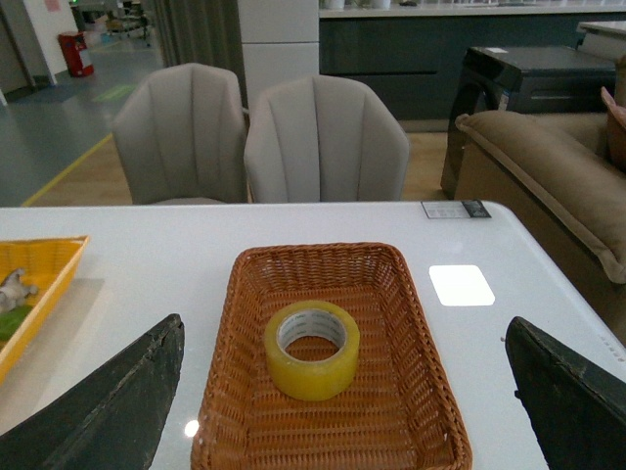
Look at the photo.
Lateral shift needed to align the end effector with the basket at (227, 393)? Round it.
left: 10 centimeters
Tell me the sideways offset of the tape at (311, 349) relative to the end effector. Round it.
left: 1 centimeter
The basket at (227, 393): still ahead of the fingertips after they advance 10 centimeters in the direction they face? Write 1 for yes and 0 for no.
1
Would the gripper still be short of the tape at (311, 349) after advancing 58 centimeters in the direction it points? Write 1 for yes and 0 for no.
0
